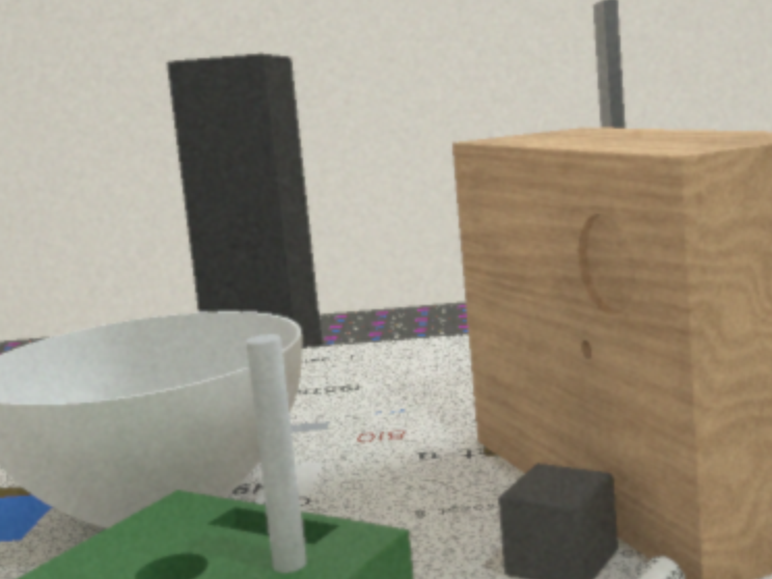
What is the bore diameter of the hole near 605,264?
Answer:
around 4 centimeters
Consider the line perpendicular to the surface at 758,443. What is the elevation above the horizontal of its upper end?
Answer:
around 0 deg
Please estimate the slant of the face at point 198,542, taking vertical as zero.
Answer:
around 89 deg
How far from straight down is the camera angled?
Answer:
around 78 deg
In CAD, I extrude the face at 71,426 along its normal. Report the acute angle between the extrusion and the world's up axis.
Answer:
around 85 deg
